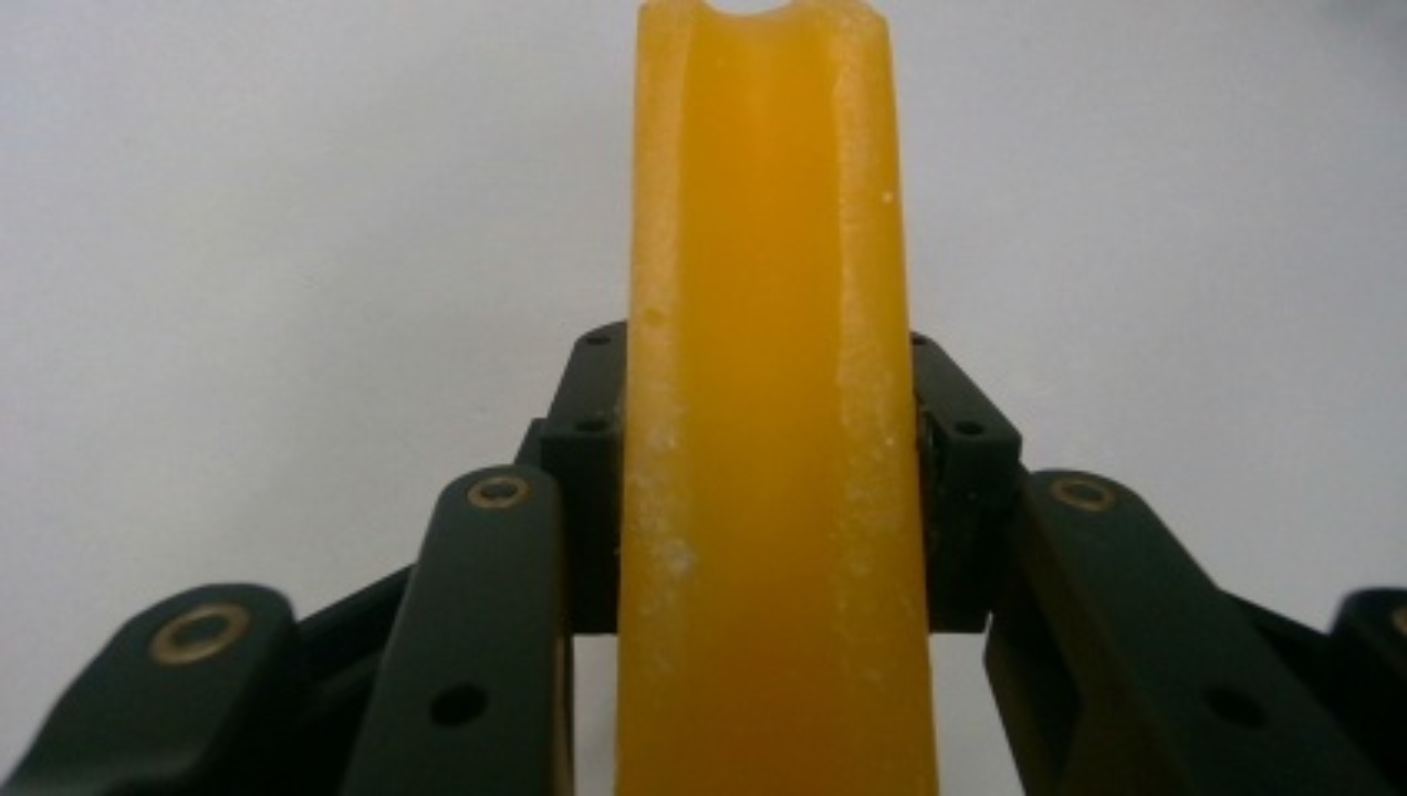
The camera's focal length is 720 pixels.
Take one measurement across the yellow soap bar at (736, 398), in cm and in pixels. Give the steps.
True span ≈ 3.2 cm
Edge pixels: (628, 398), (910, 398)
Apparent span = 910 - 628 = 282 px
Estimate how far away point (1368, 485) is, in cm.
18.7
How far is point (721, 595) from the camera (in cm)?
7.5
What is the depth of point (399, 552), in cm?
16.7
